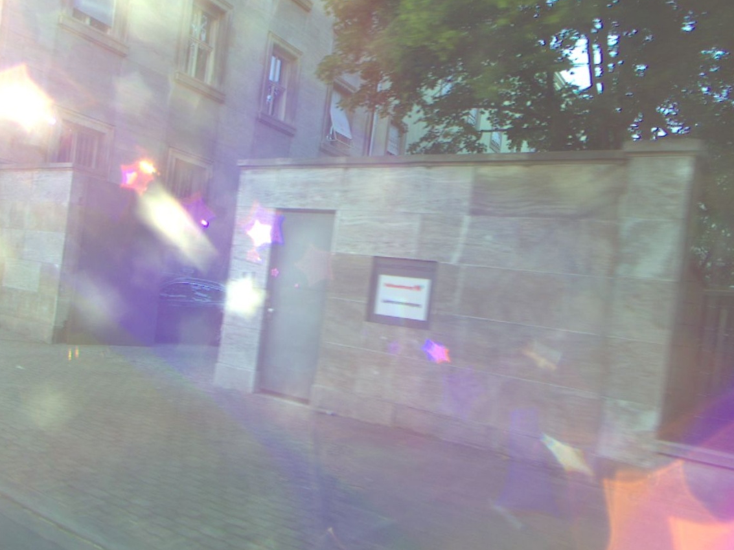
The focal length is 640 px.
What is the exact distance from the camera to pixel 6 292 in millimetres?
12011

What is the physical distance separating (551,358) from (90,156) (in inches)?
574

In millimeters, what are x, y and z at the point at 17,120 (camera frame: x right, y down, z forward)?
(-7164, -3044, 12741)

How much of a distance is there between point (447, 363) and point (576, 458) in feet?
5.31

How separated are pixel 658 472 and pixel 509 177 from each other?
319 cm

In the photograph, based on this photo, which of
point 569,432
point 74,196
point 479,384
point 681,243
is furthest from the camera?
point 74,196

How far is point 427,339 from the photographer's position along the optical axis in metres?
7.42

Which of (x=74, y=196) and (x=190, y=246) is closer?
(x=74, y=196)

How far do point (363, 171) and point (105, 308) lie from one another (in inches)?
254

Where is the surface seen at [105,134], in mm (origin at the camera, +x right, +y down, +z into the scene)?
(-6043, -3135, 14529)

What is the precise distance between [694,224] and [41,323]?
10.4 meters

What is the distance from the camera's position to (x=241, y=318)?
8.85 metres

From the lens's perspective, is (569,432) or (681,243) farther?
(569,432)

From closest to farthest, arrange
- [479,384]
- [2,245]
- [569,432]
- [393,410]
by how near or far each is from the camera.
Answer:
[569,432] → [479,384] → [393,410] → [2,245]

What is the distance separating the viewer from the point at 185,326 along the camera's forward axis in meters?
14.1

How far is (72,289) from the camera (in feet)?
37.2

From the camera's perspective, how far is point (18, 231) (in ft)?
39.0

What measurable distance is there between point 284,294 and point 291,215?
103 cm

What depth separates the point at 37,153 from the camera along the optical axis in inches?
519

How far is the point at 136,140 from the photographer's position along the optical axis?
50.3ft

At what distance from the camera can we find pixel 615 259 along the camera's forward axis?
651cm

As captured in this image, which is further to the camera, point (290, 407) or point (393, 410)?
point (290, 407)

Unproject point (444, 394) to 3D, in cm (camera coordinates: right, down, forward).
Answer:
(86, 131, 724)
